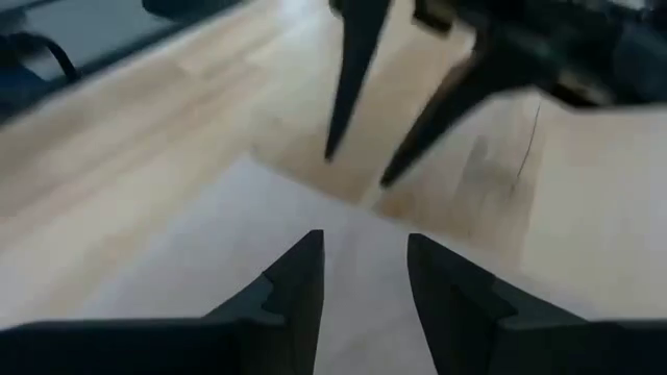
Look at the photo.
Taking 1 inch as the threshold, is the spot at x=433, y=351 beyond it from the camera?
yes
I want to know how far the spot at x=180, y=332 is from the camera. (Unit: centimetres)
3.4 centimetres
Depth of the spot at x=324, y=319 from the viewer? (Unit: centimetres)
14.1 centimetres
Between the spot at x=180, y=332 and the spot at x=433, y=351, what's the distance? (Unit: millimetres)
70 millimetres
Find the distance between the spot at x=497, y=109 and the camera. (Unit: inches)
10.0 inches
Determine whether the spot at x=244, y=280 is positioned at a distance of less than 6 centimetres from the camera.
no
